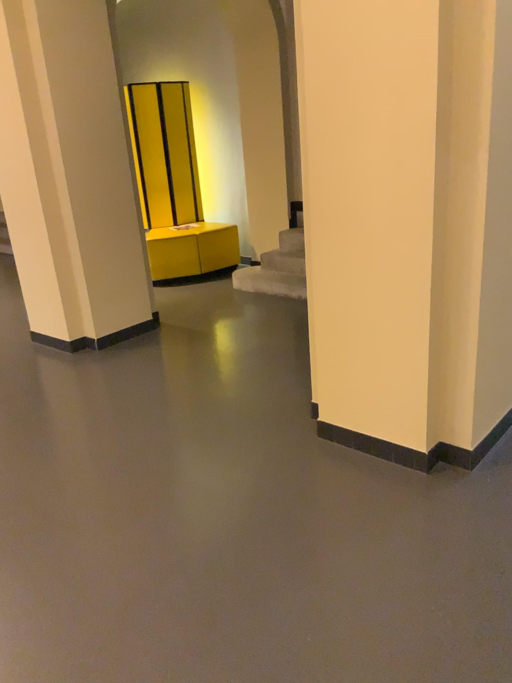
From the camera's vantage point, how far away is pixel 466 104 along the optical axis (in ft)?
6.39

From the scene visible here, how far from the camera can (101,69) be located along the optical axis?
377cm

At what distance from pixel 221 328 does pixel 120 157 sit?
143 cm

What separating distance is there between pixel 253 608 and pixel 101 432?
1451mm

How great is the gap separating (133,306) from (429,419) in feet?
8.67

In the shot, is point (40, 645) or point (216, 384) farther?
point (216, 384)

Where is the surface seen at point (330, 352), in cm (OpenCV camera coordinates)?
(33, 8, 250)

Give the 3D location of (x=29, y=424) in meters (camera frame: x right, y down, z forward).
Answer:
(-1.23, 0.49, 3.10)

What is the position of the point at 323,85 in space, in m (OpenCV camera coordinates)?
(0.26, -0.94, 2.15)

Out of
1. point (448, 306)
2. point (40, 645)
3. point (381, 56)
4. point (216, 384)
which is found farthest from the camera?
point (216, 384)

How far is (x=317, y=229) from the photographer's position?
235cm

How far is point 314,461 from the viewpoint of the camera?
2.54m

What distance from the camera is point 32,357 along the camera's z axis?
409 cm

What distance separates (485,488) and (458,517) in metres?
0.23

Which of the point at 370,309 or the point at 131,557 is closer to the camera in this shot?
the point at 131,557

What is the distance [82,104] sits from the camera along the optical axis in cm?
371

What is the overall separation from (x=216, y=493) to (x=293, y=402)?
859 millimetres

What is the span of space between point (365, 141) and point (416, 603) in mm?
1584

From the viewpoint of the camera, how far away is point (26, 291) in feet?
13.9

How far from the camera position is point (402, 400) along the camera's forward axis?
7.70 feet

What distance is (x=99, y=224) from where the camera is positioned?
398 centimetres

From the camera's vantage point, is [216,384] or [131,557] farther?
[216,384]

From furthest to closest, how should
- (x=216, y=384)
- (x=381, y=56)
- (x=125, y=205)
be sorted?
1. (x=125, y=205)
2. (x=216, y=384)
3. (x=381, y=56)
